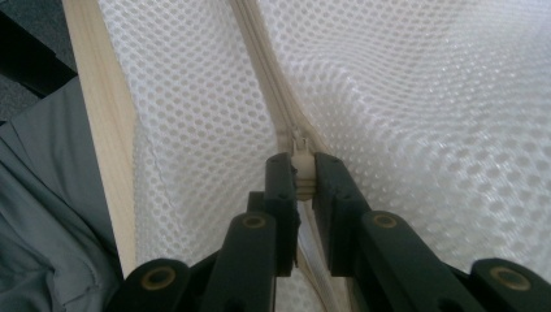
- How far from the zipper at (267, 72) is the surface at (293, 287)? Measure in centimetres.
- 7.6 cm
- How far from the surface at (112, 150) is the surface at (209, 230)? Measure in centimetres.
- 8.0 cm
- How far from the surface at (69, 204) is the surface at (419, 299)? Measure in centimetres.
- 24.4 cm
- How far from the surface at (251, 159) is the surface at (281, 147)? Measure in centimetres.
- 1.1 cm
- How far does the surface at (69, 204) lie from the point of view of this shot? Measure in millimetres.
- 211 mm
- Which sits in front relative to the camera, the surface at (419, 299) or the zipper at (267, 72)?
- the surface at (419, 299)
